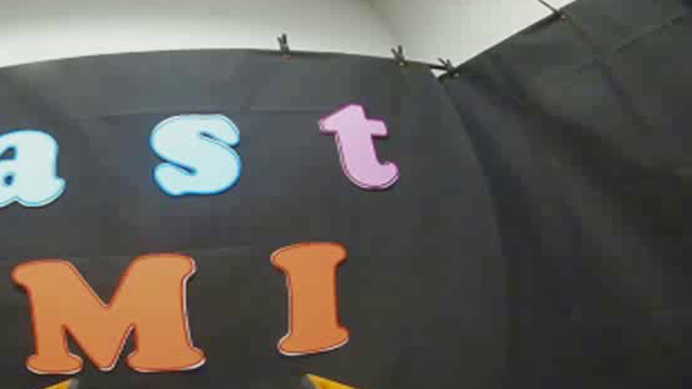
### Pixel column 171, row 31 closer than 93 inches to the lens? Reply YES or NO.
YES.

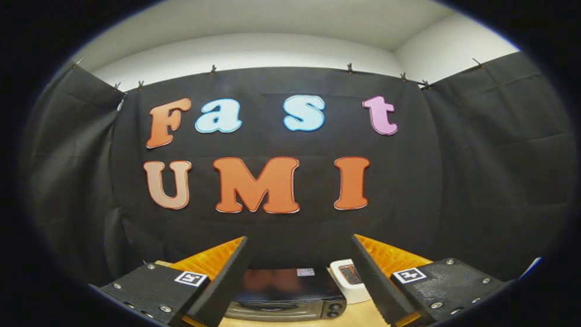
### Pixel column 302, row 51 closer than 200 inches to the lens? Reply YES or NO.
YES.

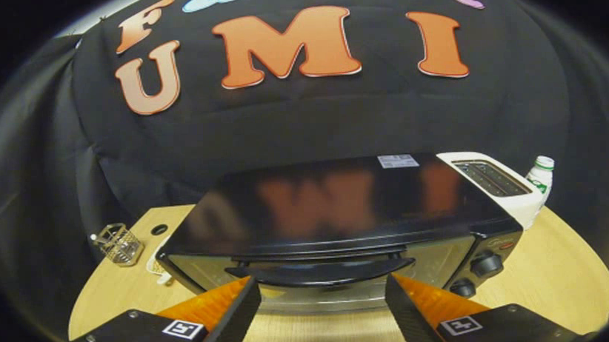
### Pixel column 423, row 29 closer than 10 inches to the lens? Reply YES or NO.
NO.

